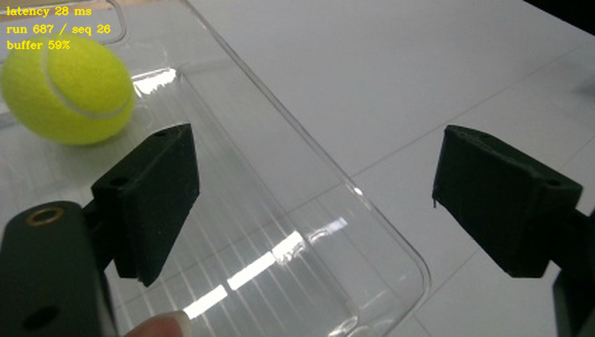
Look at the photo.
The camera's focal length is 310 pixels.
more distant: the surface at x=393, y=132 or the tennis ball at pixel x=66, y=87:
the surface at x=393, y=132
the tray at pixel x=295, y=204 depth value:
0.204 m
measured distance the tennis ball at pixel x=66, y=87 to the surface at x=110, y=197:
0.139 m
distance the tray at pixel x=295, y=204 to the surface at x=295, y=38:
0.210 m
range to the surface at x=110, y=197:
0.067 m
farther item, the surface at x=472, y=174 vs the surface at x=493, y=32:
the surface at x=493, y=32
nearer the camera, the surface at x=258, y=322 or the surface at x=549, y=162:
the surface at x=258, y=322
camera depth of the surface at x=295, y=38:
0.333 m
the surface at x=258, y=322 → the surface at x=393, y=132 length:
0.186 m
